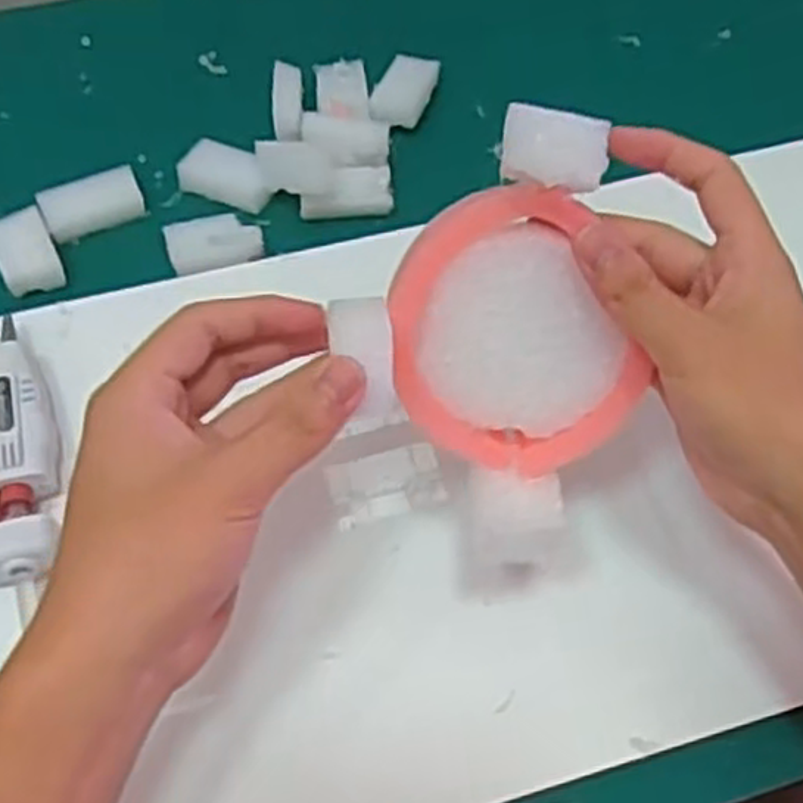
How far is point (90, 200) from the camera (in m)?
0.55
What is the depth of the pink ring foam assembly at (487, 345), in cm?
36.6
